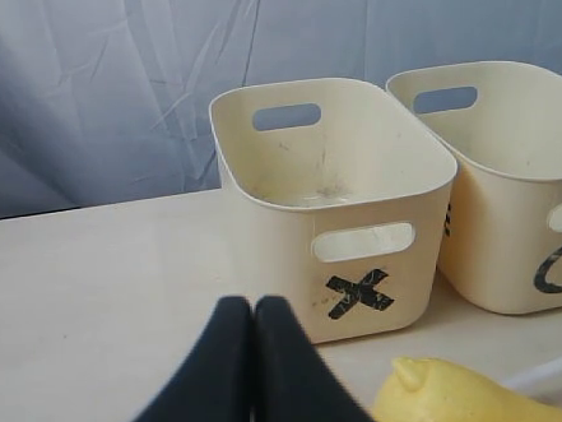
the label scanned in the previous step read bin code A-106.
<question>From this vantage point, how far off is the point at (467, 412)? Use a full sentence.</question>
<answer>The range from the camera to the point at (467, 412) is 0.343 m.</answer>
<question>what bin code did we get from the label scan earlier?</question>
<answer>the bin code from the label scan was A-106.</answer>
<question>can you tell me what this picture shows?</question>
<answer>two cream bins with handle holes and black markings stand on a pale surface in front of a grey-blue sheet, with a yellow object near the bottom right and a dark gripper at the bottom.</answer>
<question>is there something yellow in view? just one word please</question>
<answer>yes</answer>
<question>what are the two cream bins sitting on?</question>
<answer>the two cream bins are sitting on a pale, flat tabletop.</answer>
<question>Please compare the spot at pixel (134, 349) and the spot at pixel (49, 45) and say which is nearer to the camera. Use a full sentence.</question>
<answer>Out of the spot at pixel (134, 349) and the spot at pixel (49, 45), closest to the camera is the spot at pixel (134, 349).</answer>
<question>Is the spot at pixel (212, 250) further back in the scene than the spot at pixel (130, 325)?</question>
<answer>yes</answer>
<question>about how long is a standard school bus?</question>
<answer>a full-size school bus is usually about 11 to 12 metres long.</answer>
